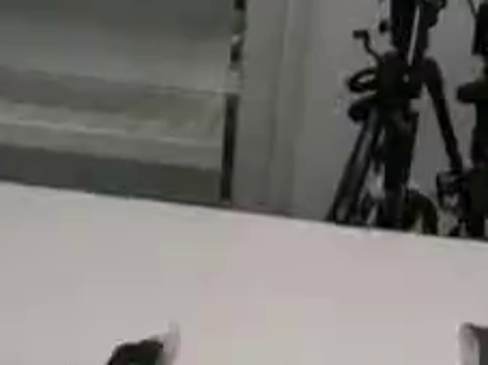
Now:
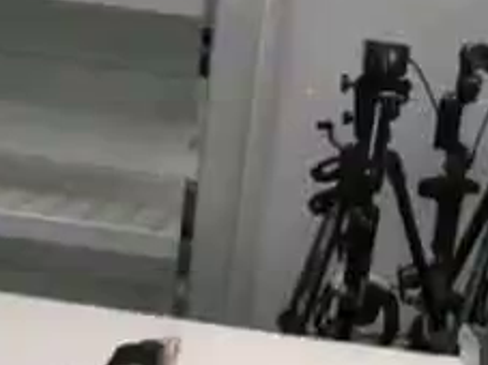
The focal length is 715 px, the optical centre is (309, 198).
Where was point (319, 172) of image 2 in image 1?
[355, 83]
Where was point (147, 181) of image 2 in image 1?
[187, 96]
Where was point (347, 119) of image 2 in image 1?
[383, 28]
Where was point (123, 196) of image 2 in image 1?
[163, 111]
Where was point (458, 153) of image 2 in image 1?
out of view
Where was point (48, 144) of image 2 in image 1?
[86, 63]
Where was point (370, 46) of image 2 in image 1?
out of view
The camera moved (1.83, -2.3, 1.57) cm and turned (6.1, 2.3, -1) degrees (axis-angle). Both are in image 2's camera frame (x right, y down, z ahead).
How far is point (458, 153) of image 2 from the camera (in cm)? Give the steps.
Same point in image 1: out of view, so can't triangulate
Depth ~ 115.1 cm
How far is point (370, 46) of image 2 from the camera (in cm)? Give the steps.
Same point in image 1: out of view, so can't triangulate
Depth ~ 106.0 cm
